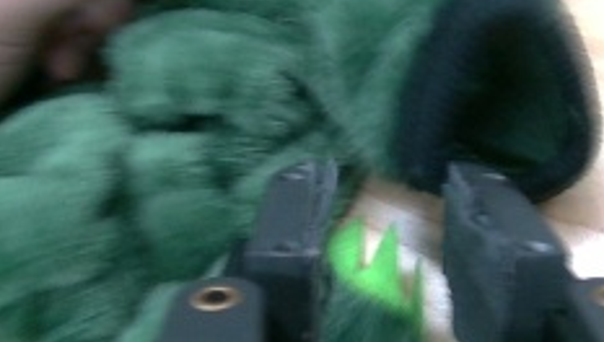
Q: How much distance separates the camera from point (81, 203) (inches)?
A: 4.8
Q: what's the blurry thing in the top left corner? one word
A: hand
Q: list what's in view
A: green fuzzy fabric, dark cuff-like opening, bright green spiky piece, gripper jaws, part of a hand
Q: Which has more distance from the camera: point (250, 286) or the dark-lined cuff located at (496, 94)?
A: dark-lined cuff located at (496, 94)
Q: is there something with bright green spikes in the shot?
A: yes, between the gripper jaws
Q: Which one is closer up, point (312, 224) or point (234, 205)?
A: point (312, 224)
